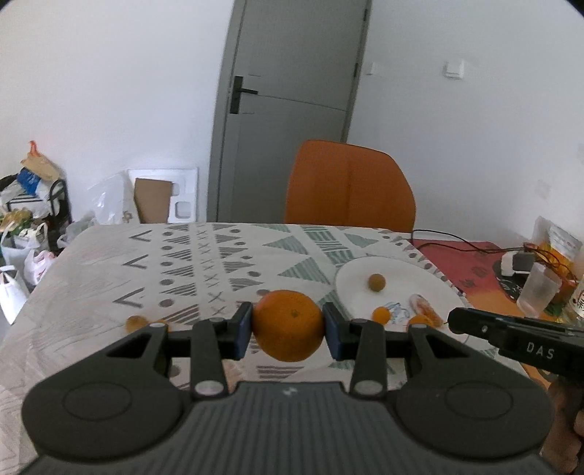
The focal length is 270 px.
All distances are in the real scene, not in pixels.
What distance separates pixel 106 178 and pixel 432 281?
1.79 meters

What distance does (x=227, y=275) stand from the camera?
0.38 m

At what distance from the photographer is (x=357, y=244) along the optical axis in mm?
540

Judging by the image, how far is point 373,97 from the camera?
1.43m

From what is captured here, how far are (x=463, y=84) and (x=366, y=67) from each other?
831 millimetres

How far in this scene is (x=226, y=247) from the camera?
17.84 inches

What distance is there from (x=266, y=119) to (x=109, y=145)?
1.01m

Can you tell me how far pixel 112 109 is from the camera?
48.36 inches

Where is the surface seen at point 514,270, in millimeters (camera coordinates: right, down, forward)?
(588, 68, 530)

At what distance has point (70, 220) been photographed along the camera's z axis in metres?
1.41

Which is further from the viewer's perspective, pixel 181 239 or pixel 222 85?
pixel 222 85

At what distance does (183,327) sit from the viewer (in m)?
0.28

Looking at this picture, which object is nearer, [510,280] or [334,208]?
[510,280]

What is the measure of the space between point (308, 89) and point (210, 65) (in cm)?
63.0

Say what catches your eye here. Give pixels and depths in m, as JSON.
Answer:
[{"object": "dimpled skin", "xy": [287, 325], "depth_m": 0.128}, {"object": "red mat", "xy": [471, 263], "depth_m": 0.579}, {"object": "orange chair", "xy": [350, 186], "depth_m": 0.871}, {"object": "round white plate", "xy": [431, 289], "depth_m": 0.394}, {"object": "patterned white tablecloth", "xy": [204, 263], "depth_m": 0.400}, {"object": "grey door", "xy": [292, 106], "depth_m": 1.553}]

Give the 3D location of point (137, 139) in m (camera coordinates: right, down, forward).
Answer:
(-0.922, -0.642, 1.374)

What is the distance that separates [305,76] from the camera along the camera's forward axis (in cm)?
147.3

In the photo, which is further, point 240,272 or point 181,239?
point 181,239
